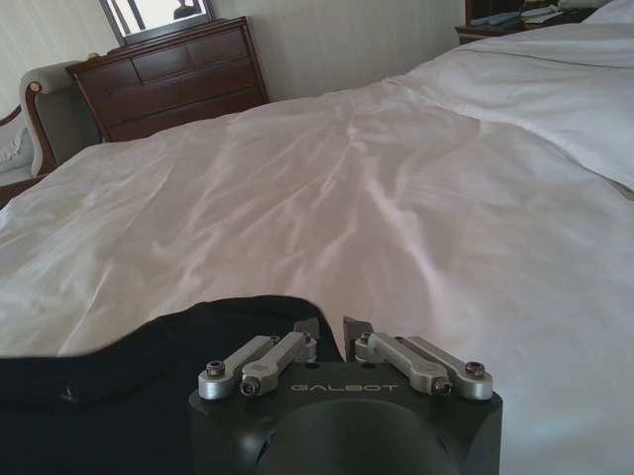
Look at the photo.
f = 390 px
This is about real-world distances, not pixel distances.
Q1. What is the direct line distance between point column 114, row 43 and point column 612, row 414?
A1. 322.6 centimeters

Q2. Assess if point column 612, row 414 is at a larger distance from the camera than point column 179, row 283. Answer yes or no.
A2. no

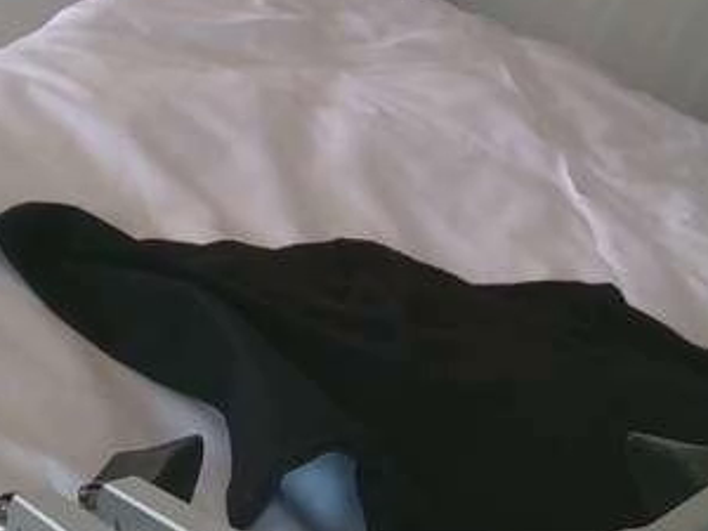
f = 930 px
Q3. What is the direct line distance between point column 81, row 289 and point column 451, row 15?
A3. 114.5 centimeters

Q4. Assess if point column 560, row 404 is at a larger distance from the camera than point column 15, row 17. Answer yes or no.
A4. no

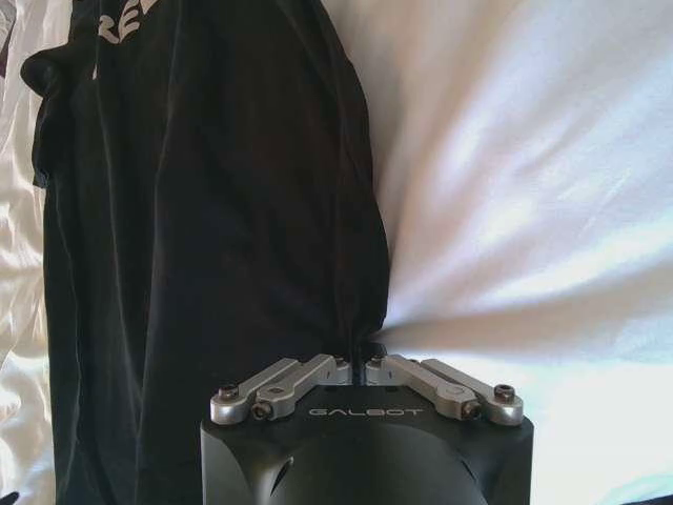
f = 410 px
Q5. What is the direct line distance between point column 345, row 303 and point column 493, row 126?
A5. 10.1 centimeters

Q6. Assess if point column 345, row 303 is at a larger distance from the camera than point column 532, row 375. Answer yes or no.
A6. yes

